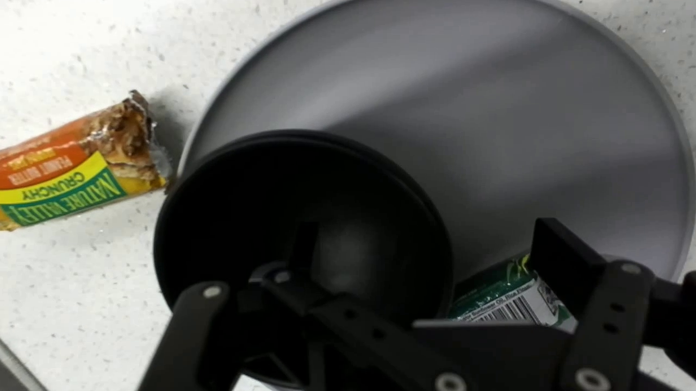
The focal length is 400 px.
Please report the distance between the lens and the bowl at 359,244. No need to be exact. Roughly 21 centimetres.
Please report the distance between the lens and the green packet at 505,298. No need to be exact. Roughly 20 centimetres.
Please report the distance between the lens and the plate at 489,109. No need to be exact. Roughly 19 centimetres.
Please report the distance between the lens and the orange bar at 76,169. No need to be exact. Roughly 19 centimetres.
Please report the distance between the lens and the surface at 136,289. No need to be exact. Roughly 25 centimetres.
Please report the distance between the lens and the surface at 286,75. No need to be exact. Roughly 19 centimetres.
